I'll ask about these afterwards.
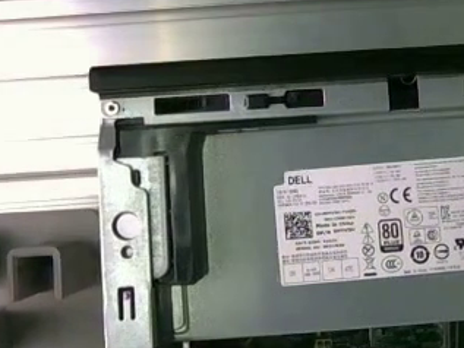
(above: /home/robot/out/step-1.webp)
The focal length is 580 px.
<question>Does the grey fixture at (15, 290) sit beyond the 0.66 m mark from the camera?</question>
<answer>No</answer>
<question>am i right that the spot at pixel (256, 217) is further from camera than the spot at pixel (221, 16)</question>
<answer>No</answer>
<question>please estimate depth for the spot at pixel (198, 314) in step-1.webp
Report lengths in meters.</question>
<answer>0.219 m</answer>
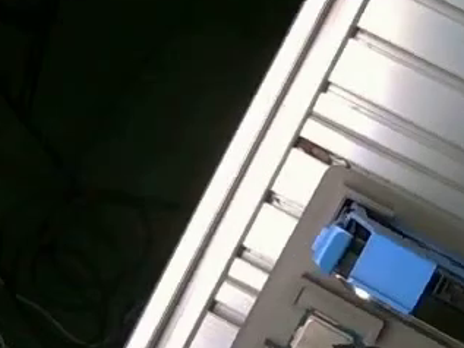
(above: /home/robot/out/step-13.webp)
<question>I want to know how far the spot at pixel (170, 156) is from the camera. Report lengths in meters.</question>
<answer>1.261 m</answer>
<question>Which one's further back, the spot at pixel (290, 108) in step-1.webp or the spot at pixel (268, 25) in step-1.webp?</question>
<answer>The spot at pixel (268, 25) in step-1.webp</answer>
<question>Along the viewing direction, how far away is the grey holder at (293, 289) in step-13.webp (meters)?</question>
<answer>0.358 m</answer>
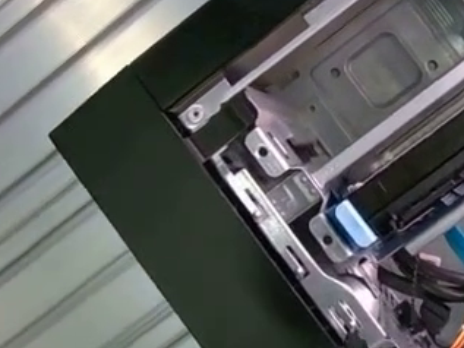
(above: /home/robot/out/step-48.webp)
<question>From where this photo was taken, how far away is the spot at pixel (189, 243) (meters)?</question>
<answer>0.184 m</answer>
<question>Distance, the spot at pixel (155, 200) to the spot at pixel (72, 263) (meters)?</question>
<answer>0.223 m</answer>
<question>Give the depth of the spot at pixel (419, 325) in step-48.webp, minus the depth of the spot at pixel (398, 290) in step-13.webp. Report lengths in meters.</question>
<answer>0.074 m</answer>
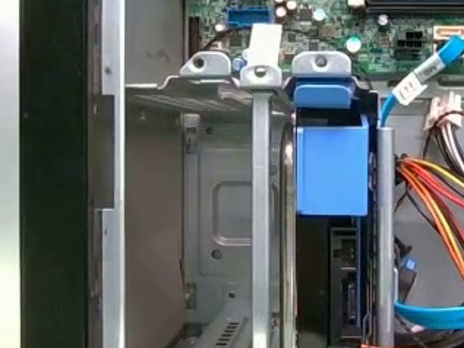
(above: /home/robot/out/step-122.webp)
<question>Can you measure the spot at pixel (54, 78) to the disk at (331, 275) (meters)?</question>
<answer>0.096 m</answer>
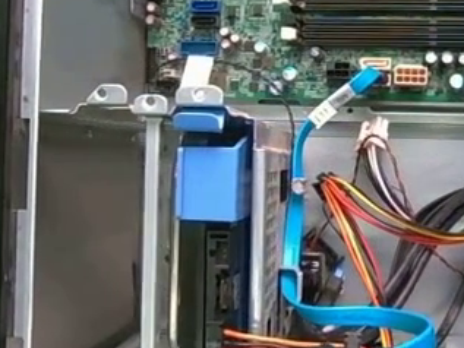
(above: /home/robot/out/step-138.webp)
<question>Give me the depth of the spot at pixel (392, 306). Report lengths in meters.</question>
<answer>0.280 m</answer>
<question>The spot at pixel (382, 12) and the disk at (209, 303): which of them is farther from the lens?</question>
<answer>The spot at pixel (382, 12)</answer>
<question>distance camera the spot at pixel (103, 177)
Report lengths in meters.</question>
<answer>0.323 m</answer>
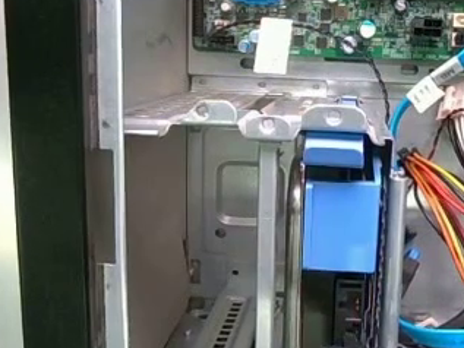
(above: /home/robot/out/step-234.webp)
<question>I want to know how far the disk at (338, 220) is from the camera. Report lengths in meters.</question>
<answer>0.161 m</answer>
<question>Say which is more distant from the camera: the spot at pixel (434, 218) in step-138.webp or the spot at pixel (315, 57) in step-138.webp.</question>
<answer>The spot at pixel (315, 57) in step-138.webp</answer>
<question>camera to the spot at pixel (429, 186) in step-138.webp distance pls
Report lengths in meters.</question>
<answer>0.333 m</answer>
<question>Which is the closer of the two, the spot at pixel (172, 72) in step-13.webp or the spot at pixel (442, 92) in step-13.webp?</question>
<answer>The spot at pixel (442, 92) in step-13.webp</answer>
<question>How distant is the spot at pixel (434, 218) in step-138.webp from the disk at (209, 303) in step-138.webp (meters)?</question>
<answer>0.133 m</answer>
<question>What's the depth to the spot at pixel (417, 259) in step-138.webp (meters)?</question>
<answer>0.287 m</answer>
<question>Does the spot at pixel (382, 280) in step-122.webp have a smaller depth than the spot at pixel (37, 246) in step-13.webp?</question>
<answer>Yes</answer>
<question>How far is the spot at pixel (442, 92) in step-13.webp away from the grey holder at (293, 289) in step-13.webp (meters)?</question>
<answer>0.155 m</answer>
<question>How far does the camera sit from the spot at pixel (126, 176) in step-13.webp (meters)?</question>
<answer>1.282 m</answer>
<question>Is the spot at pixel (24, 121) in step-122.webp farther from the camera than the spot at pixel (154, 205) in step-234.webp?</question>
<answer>No</answer>
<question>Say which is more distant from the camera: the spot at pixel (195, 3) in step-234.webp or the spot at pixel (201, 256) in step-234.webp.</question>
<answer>The spot at pixel (201, 256) in step-234.webp</answer>
